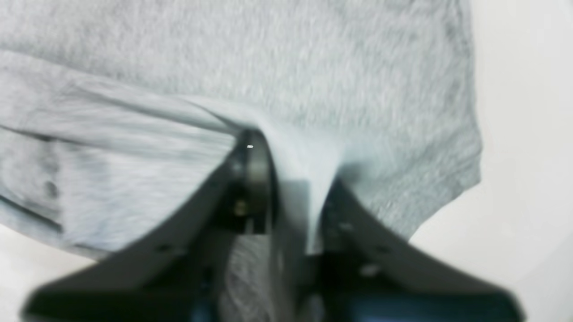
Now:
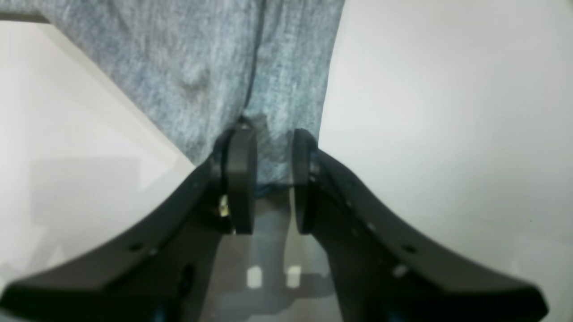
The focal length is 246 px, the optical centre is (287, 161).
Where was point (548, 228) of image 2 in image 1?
out of view
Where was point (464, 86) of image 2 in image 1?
out of view
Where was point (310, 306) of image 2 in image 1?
out of view
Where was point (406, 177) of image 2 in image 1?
out of view
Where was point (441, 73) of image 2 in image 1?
out of view
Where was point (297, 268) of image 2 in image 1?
out of view
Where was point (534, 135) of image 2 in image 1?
out of view
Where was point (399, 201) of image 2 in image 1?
out of view
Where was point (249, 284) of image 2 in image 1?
out of view
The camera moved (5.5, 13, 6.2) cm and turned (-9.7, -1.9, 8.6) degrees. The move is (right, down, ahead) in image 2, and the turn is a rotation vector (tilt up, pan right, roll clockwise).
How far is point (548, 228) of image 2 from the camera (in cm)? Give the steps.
Match in image 1: out of view, so can't triangulate
Estimated depth ~ 14.7 cm
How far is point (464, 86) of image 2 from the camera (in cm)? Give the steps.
Match in image 1: out of view, so can't triangulate
Estimated depth ~ 13.2 cm
